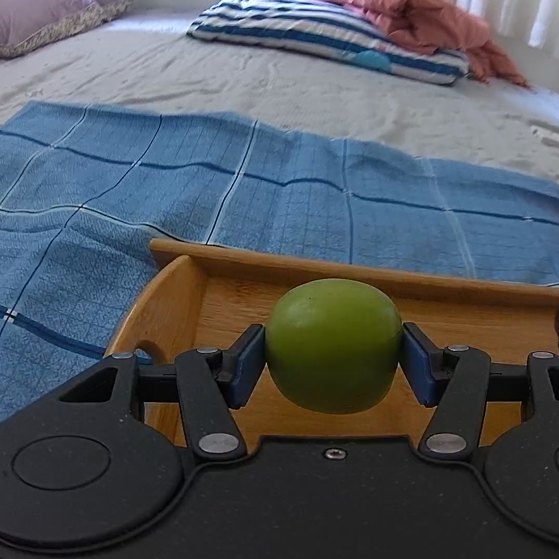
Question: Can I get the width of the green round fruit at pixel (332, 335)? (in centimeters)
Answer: 5 centimeters.

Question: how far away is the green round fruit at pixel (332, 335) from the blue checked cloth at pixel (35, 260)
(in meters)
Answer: 0.21 meters.

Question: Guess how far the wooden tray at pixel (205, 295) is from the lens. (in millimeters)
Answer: 231 millimeters.

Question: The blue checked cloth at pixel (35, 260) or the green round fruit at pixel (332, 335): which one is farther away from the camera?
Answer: The blue checked cloth.

